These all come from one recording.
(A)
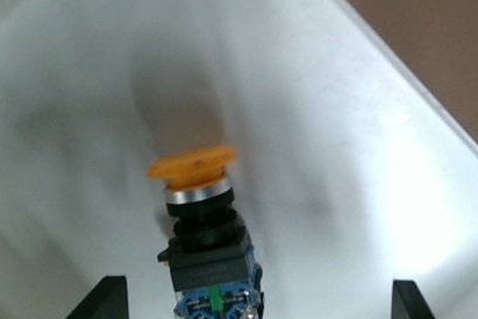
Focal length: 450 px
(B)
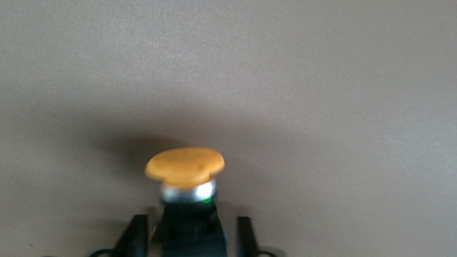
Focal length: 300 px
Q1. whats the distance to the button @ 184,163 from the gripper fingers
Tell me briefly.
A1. approx 45 millimetres

